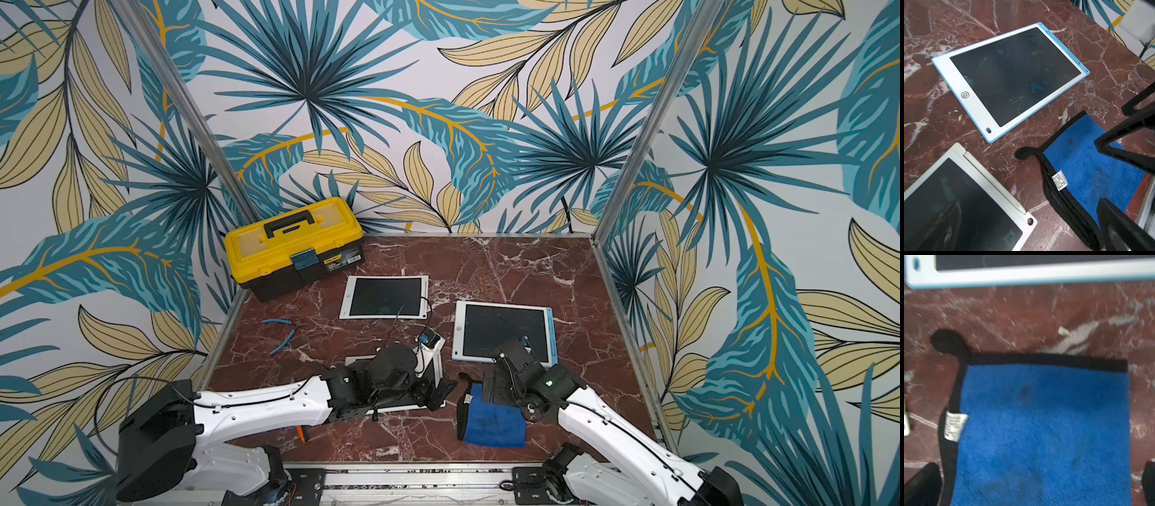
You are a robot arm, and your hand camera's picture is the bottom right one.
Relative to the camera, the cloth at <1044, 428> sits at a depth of 16.4 centimeters.
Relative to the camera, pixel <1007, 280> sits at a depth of 16.2 centimeters.
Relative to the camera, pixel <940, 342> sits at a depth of 18.9 centimeters.
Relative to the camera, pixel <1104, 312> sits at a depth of 15.3 centimeters.
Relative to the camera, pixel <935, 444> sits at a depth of 21.0 centimeters.
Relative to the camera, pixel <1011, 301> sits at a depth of 16.8 centimeters.
